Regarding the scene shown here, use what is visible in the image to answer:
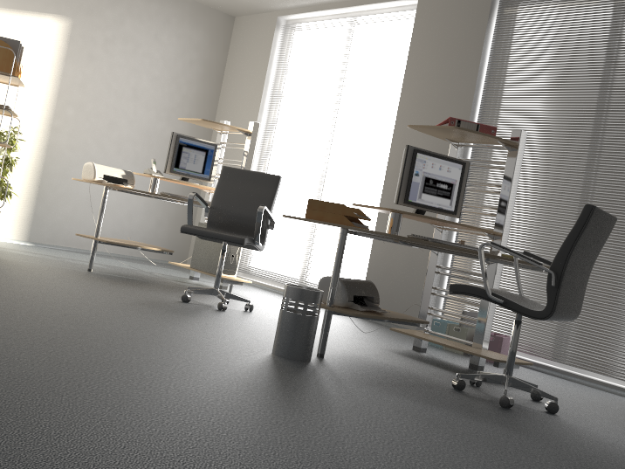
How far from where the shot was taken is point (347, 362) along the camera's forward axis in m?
4.30

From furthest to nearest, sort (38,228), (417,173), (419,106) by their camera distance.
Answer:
1. (38,228)
2. (419,106)
3. (417,173)

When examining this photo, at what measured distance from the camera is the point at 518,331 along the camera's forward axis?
162 inches

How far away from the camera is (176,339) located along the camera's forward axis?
3913mm

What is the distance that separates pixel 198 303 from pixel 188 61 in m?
3.96

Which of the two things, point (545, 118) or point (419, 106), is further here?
point (419, 106)

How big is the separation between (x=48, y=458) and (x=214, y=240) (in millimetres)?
3942

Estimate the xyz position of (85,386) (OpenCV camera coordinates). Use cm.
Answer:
(-77, 51, 262)

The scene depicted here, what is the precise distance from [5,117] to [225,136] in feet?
7.06

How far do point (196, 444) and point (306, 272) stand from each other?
18.3 feet

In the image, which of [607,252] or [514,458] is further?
[607,252]

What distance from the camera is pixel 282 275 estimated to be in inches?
310

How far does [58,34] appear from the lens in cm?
759

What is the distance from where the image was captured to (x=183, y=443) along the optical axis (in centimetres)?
222

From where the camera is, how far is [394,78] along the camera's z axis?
713 centimetres

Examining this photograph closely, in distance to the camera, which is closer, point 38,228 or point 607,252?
point 607,252

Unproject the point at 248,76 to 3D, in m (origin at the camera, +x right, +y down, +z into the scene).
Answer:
(-0.73, -1.79, 8.66)

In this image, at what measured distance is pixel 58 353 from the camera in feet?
9.96

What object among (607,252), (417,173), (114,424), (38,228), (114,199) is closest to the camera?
(114,424)

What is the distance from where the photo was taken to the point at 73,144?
7866 mm

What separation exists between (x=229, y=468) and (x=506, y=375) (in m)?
2.38

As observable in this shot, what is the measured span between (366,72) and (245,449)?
566 cm

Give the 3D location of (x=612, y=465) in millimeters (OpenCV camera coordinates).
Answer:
(1147, 884, 3071)
